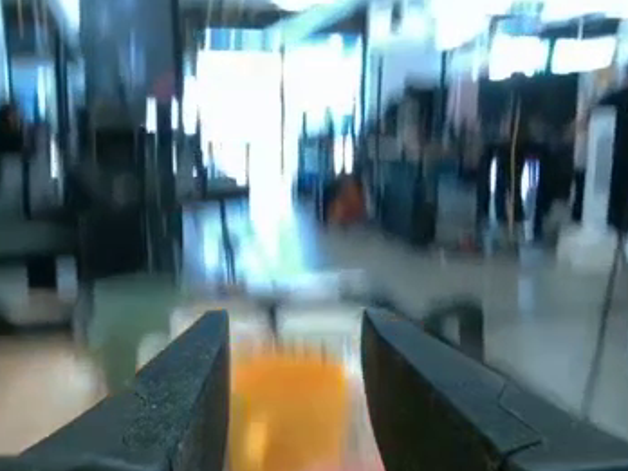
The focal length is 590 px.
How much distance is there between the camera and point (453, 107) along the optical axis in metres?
4.576

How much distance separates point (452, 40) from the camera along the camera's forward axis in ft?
14.756

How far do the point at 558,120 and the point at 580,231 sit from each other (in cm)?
80.7

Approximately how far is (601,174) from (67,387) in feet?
13.639

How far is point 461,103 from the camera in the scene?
4560mm

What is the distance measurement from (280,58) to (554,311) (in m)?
2.699

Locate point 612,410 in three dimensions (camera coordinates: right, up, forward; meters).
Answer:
(1.181, -0.698, 2.456)

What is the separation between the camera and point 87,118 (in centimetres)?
60.5

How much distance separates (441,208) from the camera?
15.405ft

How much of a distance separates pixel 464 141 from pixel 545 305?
152.1 centimetres

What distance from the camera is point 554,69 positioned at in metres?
4.287

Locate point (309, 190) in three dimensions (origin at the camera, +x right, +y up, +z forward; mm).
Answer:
(-52, 376, 4888)

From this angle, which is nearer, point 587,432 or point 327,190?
point 587,432

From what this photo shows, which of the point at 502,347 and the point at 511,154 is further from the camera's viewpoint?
the point at 511,154

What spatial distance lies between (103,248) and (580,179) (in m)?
4.241

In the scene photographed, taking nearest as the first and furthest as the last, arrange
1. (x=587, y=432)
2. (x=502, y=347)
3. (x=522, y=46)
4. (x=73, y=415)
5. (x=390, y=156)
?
(x=587, y=432), (x=73, y=415), (x=502, y=347), (x=522, y=46), (x=390, y=156)

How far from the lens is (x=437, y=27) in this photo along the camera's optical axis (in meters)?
4.550

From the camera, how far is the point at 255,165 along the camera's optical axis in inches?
186.98

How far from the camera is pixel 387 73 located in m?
4.697

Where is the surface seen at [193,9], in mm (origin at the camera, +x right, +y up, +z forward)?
(-924, 1727, 4366)

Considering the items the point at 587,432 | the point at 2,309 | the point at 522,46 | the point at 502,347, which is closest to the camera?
the point at 587,432

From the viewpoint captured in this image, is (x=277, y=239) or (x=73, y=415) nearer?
(x=73, y=415)
